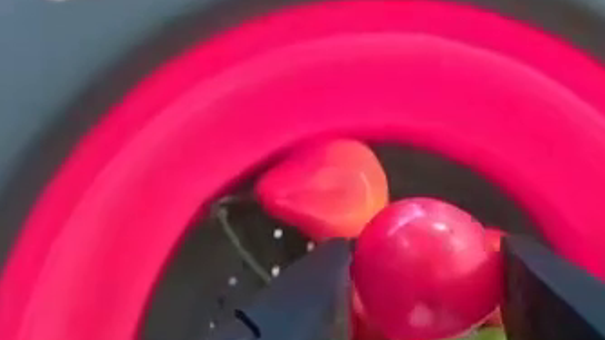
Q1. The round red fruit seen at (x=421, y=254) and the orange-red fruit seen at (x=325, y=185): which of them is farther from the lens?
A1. The orange-red fruit, it's more distant.

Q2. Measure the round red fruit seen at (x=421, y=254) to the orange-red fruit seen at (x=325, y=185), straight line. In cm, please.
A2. Roughly 6.8 centimetres in a straight line.

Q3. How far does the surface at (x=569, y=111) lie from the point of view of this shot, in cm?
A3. Close to 15.5 centimetres.

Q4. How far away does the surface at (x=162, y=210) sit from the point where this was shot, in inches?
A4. It's roughly 5.9 inches from the lens.

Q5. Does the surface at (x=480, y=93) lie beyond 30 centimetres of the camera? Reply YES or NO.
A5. NO

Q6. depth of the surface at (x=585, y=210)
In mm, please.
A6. The surface at (x=585, y=210) sits about 162 millimetres away.

